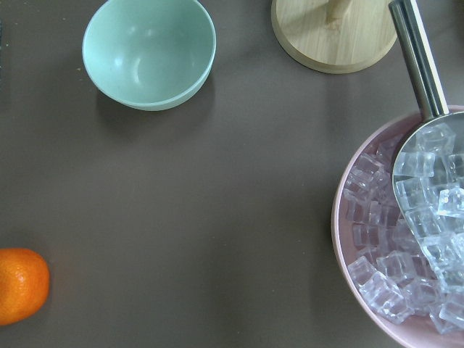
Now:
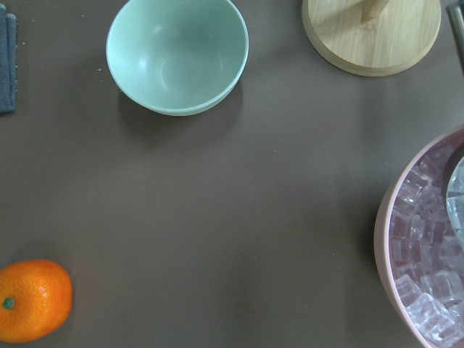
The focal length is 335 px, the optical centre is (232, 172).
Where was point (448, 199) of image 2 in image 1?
[396, 182]
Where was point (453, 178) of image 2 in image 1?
[402, 163]
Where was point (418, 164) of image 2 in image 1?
[374, 153]
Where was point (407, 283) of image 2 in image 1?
[363, 264]
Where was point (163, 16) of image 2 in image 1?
[138, 17]
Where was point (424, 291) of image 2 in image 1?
[377, 270]
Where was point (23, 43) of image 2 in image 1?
[7, 45]
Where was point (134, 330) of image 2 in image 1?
[109, 315]
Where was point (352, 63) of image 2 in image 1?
[317, 61]
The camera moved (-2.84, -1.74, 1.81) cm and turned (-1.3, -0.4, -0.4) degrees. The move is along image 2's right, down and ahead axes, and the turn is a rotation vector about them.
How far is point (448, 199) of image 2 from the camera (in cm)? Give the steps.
In image 1: (396, 182)
Lens distortion: small
With the camera's turn undone = (396, 182) rotated by (1.3, 0.4, 0.4) degrees = (399, 176)
Parallax in x = 399 - 448 = -49 px
Pixels from centre = 399 - 232 = 167 px
Depth = (focal length * move right - pixels from centre * move ahead) / parallax = (335 * (-2.84) - 167 * 1.81) / (-49) = (-951.4 - 302.27) / (-49) = -1253.67 / (-49) = 25.6 cm
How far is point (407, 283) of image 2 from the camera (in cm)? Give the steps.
In image 1: (363, 264)
Lens distortion: small
With the camera's turn undone = (363, 264) rotated by (1.3, 0.4, 0.4) degrees = (364, 257)
Parallax in x = 364 - 407 = -43 px
Pixels from centre = 364 - 232 = 132 px
Depth = (focal length * move right - pixels from centre * move ahead) / parallax = (335 * (-2.84) - 132 * 1.81) / (-43) = (-951.4 - 238.92) / (-43) = -1190.32 / (-43) = 27.7 cm
